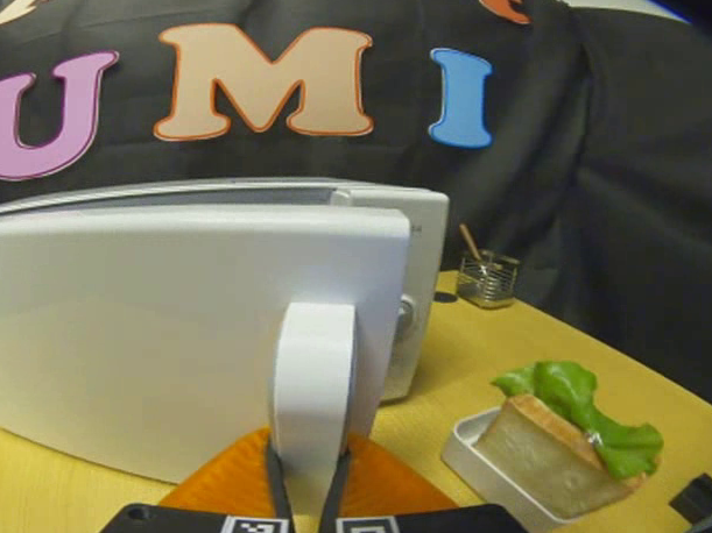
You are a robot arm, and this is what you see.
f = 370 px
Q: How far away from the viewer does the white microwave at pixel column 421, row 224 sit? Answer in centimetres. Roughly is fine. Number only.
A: 25
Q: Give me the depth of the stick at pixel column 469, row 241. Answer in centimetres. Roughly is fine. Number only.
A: 62
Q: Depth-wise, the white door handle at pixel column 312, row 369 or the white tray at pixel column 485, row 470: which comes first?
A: white door handle
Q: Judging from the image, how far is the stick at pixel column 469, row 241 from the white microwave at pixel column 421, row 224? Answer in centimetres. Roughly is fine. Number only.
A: 43
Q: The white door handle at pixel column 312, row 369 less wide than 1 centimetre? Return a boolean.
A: false
